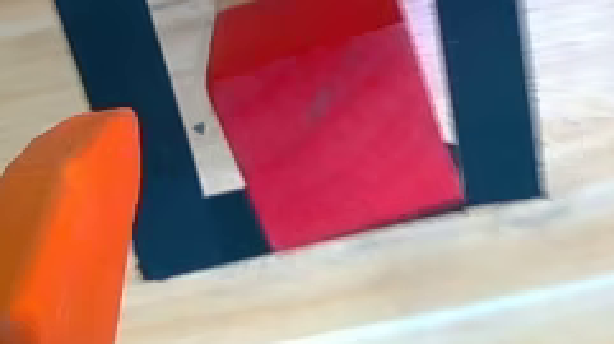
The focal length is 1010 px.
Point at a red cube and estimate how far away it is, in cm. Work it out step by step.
Location: (317, 90)
Opposite edges: (230, 146), (422, 79)
Span in pixels = √((422 - 230)² + (146 - 79)²) = 203 px
True span ≈ 3.9 cm
Depth = focal length · true span / span in pixels = 1010 · 3.9 / 203 = 19.4 cm
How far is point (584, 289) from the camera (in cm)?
26.2
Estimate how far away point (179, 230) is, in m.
0.245
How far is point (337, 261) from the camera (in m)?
0.252
